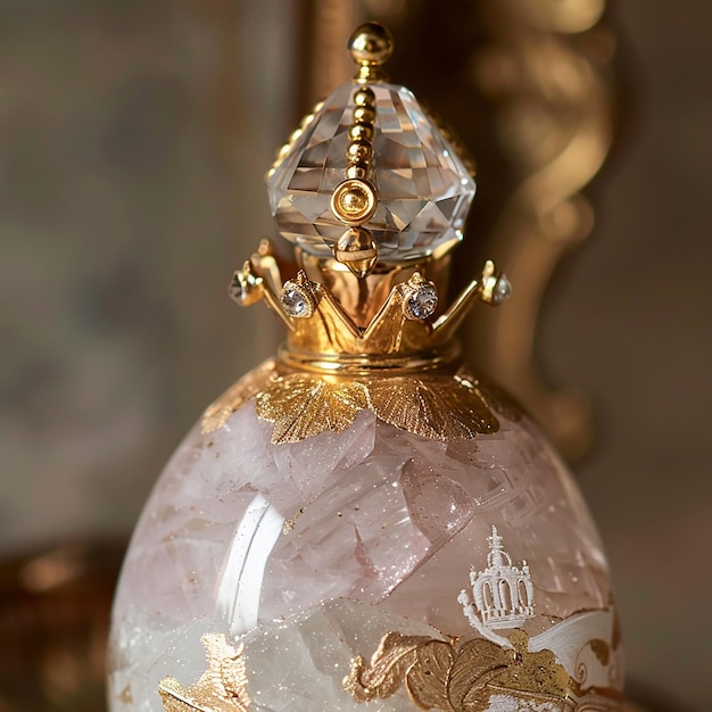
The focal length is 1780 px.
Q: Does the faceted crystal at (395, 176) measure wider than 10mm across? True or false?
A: True
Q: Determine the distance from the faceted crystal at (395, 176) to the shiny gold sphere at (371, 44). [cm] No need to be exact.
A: Around 2cm
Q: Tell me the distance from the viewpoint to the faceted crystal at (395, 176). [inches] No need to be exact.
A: Around 9in
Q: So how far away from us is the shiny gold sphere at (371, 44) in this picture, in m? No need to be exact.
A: Around 0.23m
